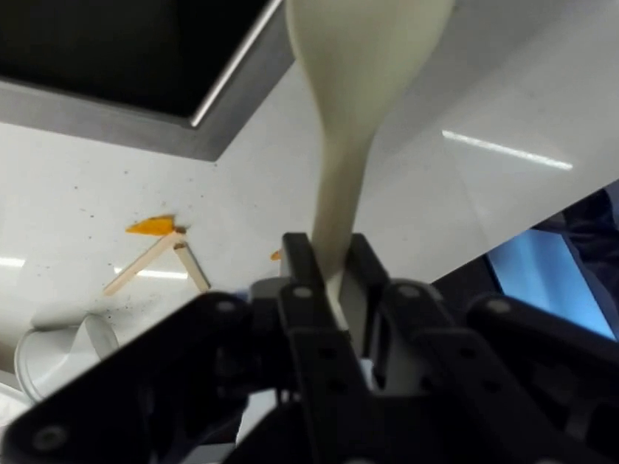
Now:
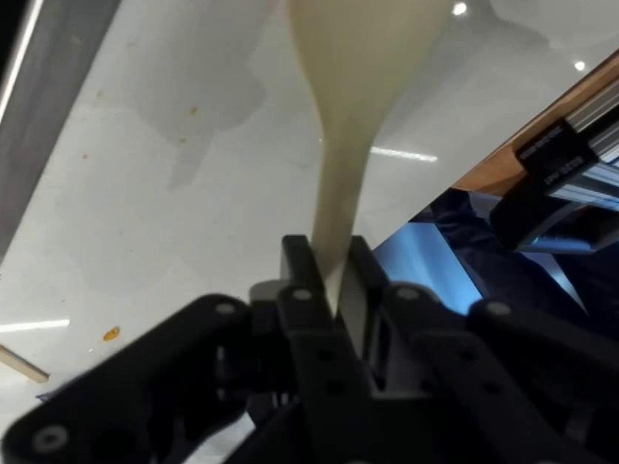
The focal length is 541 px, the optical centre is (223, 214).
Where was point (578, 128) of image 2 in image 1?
out of view
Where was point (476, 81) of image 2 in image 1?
out of view
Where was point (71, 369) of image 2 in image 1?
[230, 283]
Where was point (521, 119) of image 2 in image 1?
out of view
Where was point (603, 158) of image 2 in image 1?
out of view
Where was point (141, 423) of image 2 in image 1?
on the gripper
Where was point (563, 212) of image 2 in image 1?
out of view
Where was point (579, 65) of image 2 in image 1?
out of view
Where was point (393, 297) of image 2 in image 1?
on the gripper
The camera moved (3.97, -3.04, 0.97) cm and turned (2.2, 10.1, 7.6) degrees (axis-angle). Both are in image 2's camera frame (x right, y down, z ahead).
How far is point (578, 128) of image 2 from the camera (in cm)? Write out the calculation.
Match in image 1: out of view, so can't triangulate
Depth by eye ≈ 34.5 cm
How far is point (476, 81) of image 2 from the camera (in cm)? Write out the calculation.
Match in image 1: out of view, so can't triangulate
Depth by eye ≈ 20.0 cm
